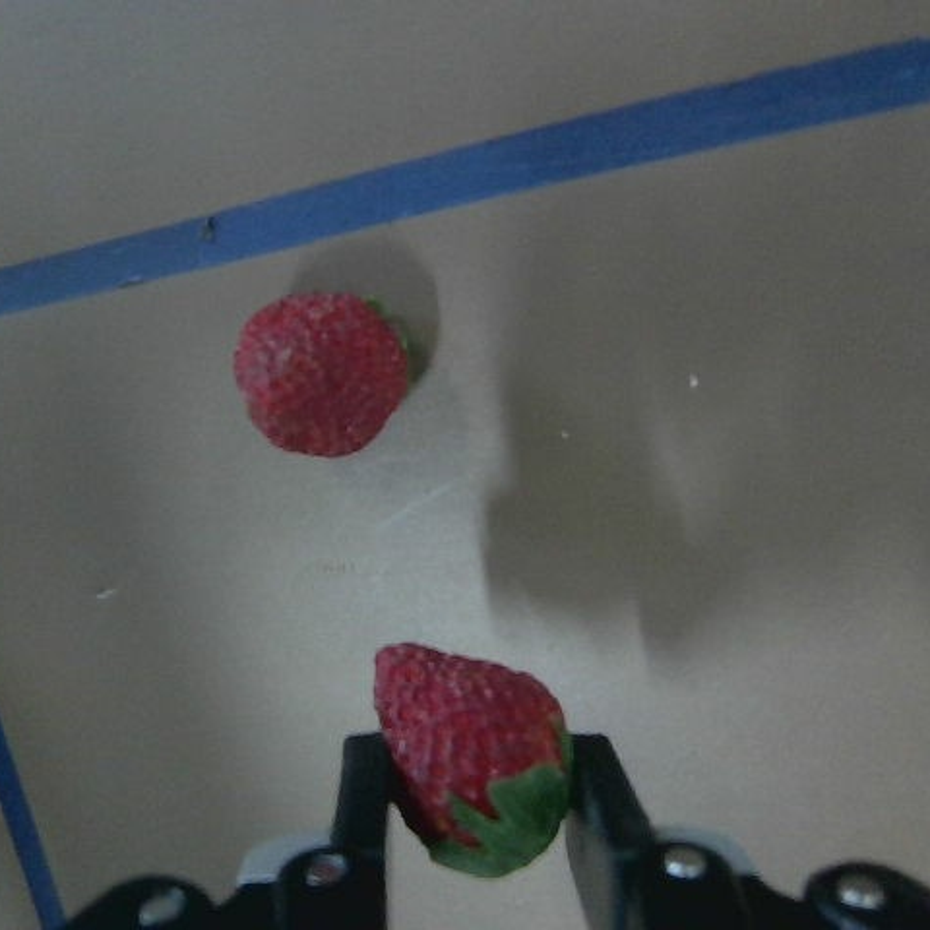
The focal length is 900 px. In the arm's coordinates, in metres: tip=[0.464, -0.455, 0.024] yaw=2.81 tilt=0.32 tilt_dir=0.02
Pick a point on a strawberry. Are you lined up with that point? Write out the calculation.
Strawberry: pixel (477, 737)
Where the gripper would land: (478, 792)
Error right in the image ≈ 0.004 m
Error up in the image ≈ 0.019 m
Image right, in the arm's axes = (cos(yaw), sin(yaw)) = (cos(2.81), sin(2.81)) = (-0.946, 0.326)
Image up, in the arm's axes = (-sin(yaw), cos(yaw)) = (-0.326, -0.946)
Move = error right · image right + error up · image up = 0.004 · (-0.946, 0.326) + 0.019 · (-0.326, -0.946) = (-0.010, -0.017) m
Goal = tip + move = (0.464, -0.455) + (-0.010, -0.017) = (0.454, -0.472) m
Length of the move = √((-0.010)² + (-0.017)²) = 0.01972 m
Lined up (within 0.02 m)? 0.01972 < 0.02, so yes
